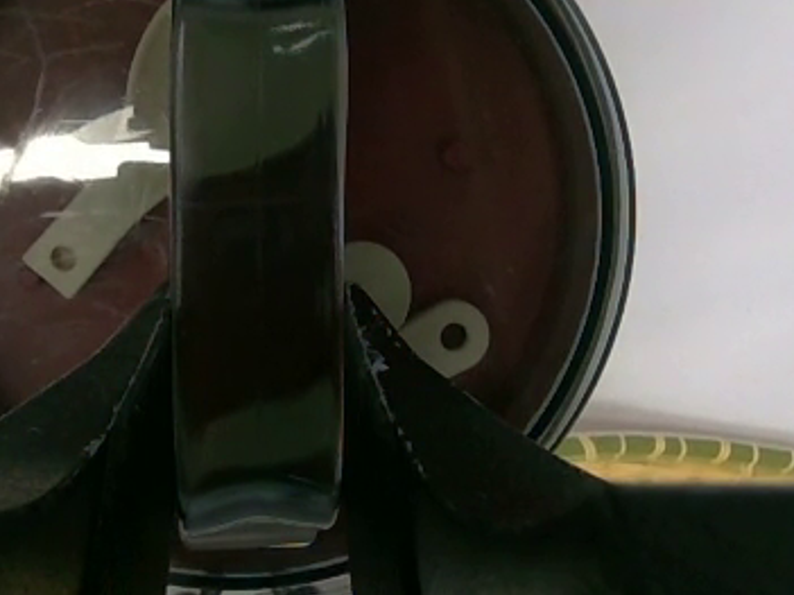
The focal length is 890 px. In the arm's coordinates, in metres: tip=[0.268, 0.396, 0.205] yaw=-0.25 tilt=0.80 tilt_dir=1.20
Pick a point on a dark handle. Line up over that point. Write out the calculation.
Dark handle: at (259, 150)
Where the gripper would land: (258, 297)
Offset right in the image ~ -0.004 m
Offset up in the image ~ 0.027 m
Image right, in the arm's axes = (cos(yaw), sin(yaw)) = (cos(-0.25), sin(-0.25)) = (0.969, -0.247)
Image up, in the arm's axes = (-sin(yaw), cos(yaw)) = (0.247, 0.969)
Move = offset right * image right + offset up * image up = -0.004 * (0.969, -0.247) + 0.027 * (0.247, 0.969) = (0.003, 0.027) m
Goal = tip + move = (0.268, 0.396) + (0.003, 0.027) = (0.271, 0.423) m
Distance to move = sqrt(0.003**2 + 0.027**2) = 0.027 m
Lined up to begin with (within 0.02 m)? 0.027 >= 0.02, so no
